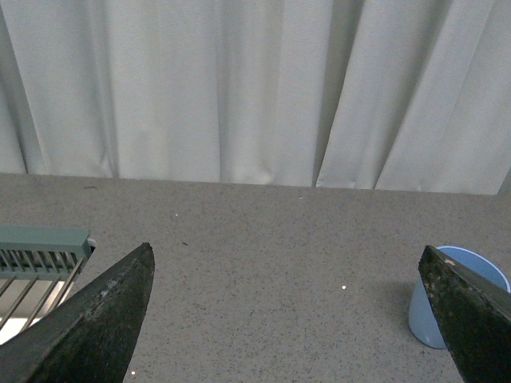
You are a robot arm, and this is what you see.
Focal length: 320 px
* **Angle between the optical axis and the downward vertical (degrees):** 57 deg
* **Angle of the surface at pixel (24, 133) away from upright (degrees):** 1 deg
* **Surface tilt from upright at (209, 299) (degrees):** 90 deg
